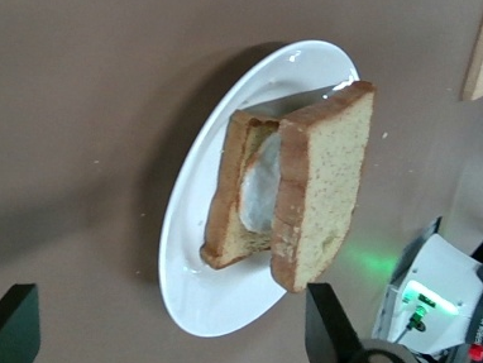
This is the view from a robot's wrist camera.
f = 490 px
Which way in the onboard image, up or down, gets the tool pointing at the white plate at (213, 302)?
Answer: down
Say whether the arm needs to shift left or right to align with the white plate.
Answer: right
